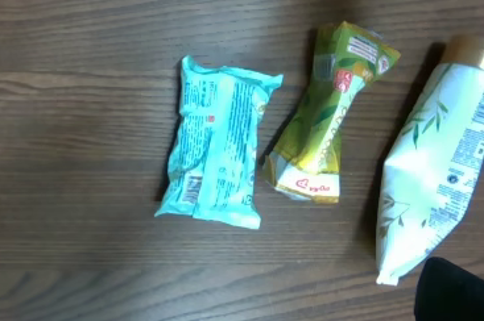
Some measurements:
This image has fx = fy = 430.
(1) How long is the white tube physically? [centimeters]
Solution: 20.2 cm
